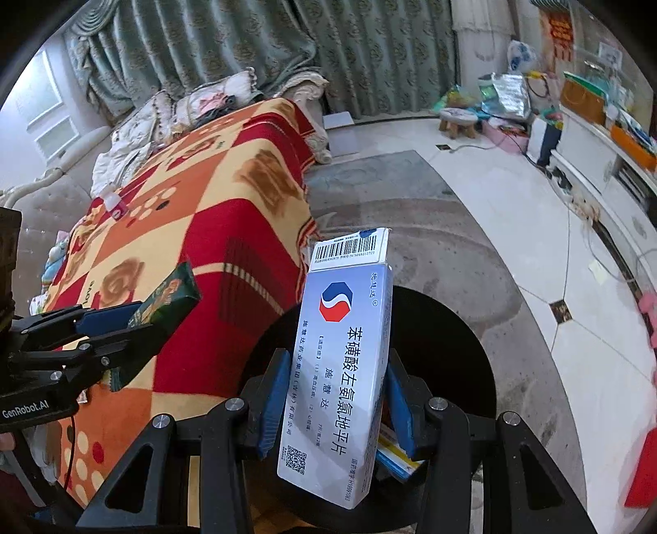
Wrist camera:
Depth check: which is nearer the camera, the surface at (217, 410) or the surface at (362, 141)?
the surface at (217, 410)

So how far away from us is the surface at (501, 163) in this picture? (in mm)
approximately 1049 mm

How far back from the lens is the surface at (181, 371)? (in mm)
approximately 192 mm

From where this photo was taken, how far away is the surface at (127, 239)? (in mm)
approximately 373 mm

